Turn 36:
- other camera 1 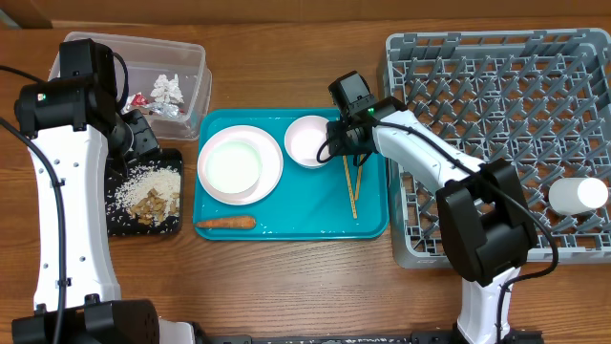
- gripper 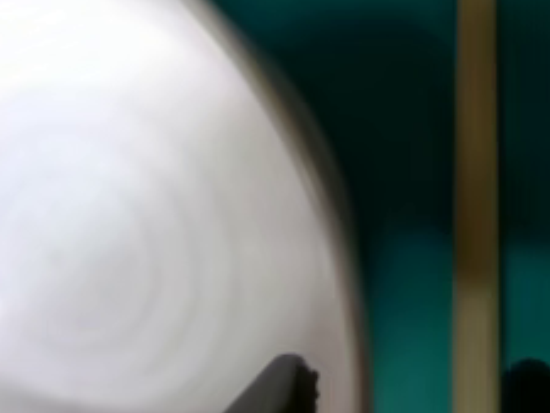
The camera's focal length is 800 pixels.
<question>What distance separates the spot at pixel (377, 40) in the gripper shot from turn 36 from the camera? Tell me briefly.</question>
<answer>Roughly 4.8 inches from the viewpoint.</answer>
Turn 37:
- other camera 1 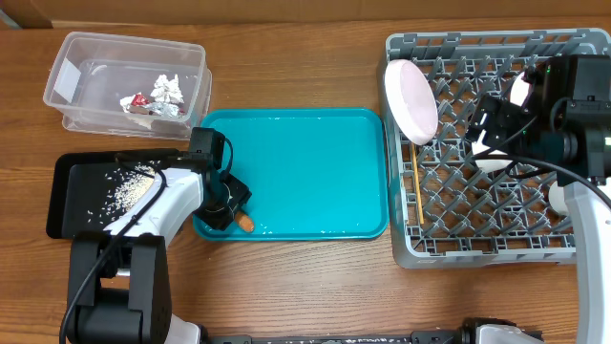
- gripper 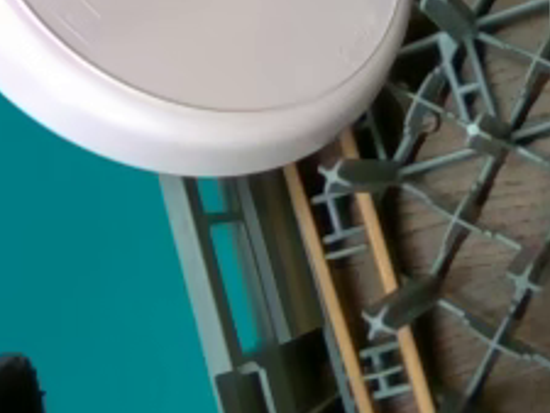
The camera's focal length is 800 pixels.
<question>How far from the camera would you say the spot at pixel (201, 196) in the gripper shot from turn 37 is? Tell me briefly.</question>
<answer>Somewhere near 11.9 inches.</answer>
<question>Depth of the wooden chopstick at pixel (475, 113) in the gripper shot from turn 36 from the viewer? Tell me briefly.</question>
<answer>Somewhere near 4.7 inches.</answer>
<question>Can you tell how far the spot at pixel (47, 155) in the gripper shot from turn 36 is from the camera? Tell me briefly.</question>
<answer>About 5.1 inches.</answer>
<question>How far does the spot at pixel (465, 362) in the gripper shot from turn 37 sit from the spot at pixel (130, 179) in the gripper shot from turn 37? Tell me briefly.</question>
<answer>Just about 7.5 inches.</answer>
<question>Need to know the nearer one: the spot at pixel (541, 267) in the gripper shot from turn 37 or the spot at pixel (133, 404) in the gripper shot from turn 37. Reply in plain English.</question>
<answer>Closer: the spot at pixel (541, 267) in the gripper shot from turn 37</answer>
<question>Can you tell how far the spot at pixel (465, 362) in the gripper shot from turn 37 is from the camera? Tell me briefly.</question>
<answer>13.8 inches from the camera.</answer>
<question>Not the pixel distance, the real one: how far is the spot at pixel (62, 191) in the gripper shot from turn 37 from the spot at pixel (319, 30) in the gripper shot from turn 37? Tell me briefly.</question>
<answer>roughly 8.1 inches</answer>
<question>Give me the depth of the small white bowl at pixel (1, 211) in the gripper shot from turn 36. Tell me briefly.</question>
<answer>Approximately 5.3 inches.</answer>
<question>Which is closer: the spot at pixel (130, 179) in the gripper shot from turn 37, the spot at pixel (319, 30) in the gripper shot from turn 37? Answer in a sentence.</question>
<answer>The spot at pixel (319, 30) in the gripper shot from turn 37 is the nearer one.</answer>
